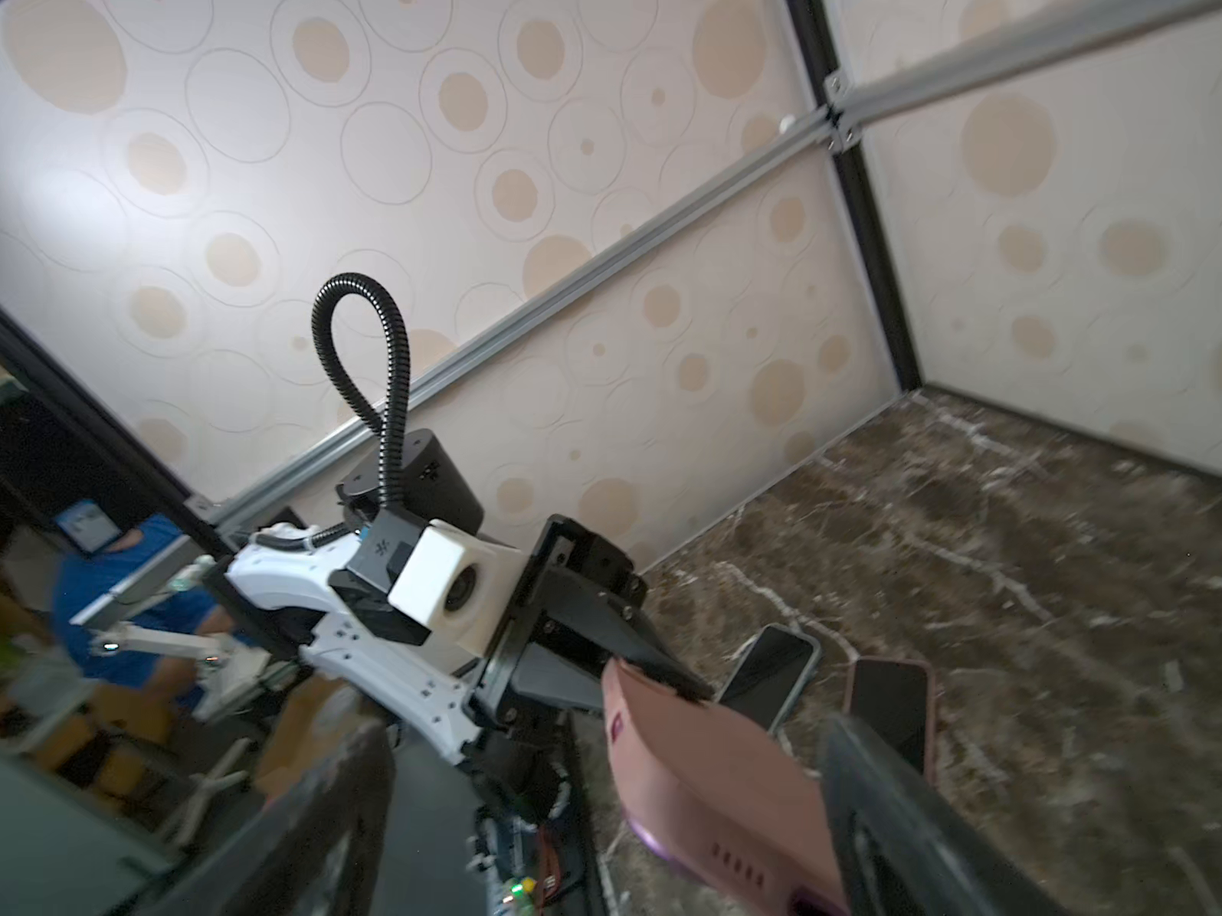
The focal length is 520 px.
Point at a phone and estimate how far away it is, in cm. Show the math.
Position in the image: (778, 665)
Edges: (742, 656), (800, 691)
Span in the image = sqrt((800 - 742)**2 + (691 - 656)**2) = 68 px
Real span ~ 7.4 cm
Distance = focal length * real span / span in the image = 520 * 7.4 / 68 = 56.6 cm
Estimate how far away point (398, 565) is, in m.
0.19
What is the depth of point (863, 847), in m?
0.08
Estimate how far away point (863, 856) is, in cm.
8.3
